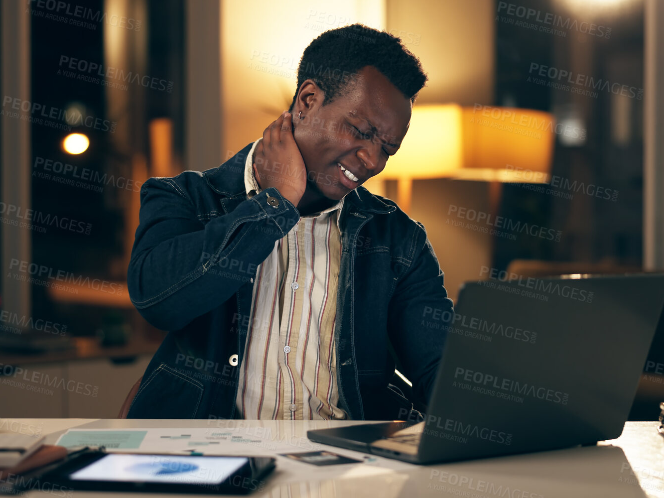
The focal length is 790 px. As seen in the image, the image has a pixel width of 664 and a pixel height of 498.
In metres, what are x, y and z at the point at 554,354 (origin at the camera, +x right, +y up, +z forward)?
(0.26, -0.12, 0.93)

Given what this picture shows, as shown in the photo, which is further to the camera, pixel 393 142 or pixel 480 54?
pixel 480 54

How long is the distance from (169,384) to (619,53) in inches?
118

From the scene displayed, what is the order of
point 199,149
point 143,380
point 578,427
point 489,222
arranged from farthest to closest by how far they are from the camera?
point 489,222
point 199,149
point 143,380
point 578,427

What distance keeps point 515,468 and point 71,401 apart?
2212mm

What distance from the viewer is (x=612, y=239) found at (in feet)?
12.2

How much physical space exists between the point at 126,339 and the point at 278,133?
1753 mm

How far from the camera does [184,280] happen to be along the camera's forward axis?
4.25 ft

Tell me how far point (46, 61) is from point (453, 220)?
2029 millimetres

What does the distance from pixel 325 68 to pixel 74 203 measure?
2.19 metres

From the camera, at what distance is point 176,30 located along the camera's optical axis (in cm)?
354

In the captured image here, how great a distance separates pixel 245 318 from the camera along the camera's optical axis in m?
1.48

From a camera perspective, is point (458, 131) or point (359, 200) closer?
point (359, 200)

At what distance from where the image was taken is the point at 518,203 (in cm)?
383

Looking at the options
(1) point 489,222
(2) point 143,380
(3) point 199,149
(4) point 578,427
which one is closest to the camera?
(4) point 578,427

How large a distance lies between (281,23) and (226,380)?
2.24 m

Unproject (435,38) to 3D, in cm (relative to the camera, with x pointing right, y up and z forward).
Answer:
(52, 106, 399)

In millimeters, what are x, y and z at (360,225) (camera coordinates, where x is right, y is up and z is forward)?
(59, 47, 1609)

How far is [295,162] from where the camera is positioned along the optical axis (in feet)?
4.82

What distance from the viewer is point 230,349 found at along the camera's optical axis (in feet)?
4.91

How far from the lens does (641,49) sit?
3670 millimetres

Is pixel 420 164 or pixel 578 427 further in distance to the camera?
pixel 420 164

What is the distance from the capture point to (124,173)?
3541mm
